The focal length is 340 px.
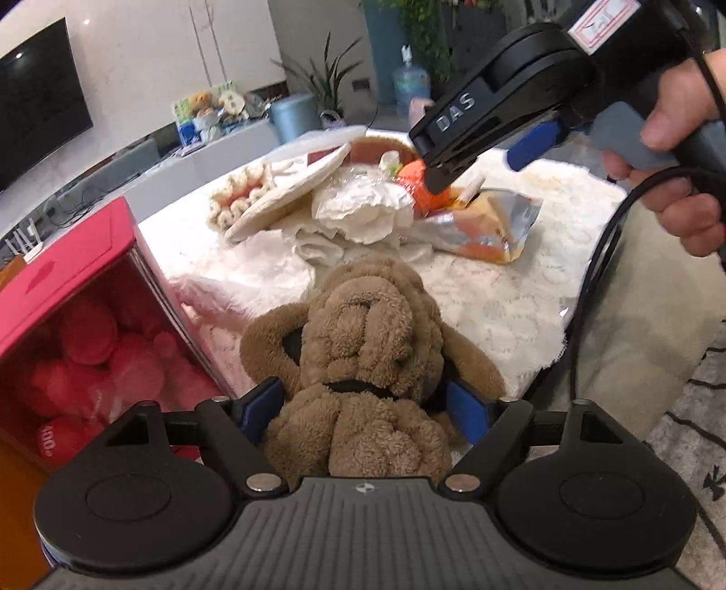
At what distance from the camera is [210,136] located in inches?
56.48

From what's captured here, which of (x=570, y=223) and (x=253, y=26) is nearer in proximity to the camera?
(x=570, y=223)

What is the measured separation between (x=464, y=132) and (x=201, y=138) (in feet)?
5.92

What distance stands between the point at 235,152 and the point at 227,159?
53 millimetres

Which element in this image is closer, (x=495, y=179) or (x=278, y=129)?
(x=495, y=179)

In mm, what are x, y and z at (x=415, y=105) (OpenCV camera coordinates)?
(276, -1079, 1612)

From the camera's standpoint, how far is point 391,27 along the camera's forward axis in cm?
187.3

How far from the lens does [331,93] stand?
5.568ft

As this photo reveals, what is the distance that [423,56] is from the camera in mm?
2064

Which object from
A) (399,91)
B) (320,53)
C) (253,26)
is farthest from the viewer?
(399,91)

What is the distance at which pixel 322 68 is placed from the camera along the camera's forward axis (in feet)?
5.75

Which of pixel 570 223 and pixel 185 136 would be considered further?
pixel 185 136

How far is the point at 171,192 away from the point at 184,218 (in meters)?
1.25

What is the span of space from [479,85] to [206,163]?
163.4 cm

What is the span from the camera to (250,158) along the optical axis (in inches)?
60.46

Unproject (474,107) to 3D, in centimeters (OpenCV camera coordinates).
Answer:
(4.2, -7.4, 10.9)

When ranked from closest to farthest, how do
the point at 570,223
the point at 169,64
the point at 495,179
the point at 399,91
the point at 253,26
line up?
1. the point at 570,223
2. the point at 495,179
3. the point at 169,64
4. the point at 253,26
5. the point at 399,91

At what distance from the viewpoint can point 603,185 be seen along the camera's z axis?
0.27 metres

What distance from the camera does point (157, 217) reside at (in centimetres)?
41.1

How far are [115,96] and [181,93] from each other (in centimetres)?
37.3

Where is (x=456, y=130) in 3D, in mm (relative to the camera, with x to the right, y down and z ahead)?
(36, -68, 119)

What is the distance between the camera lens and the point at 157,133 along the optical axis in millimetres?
1347

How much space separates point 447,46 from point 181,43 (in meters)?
1.83
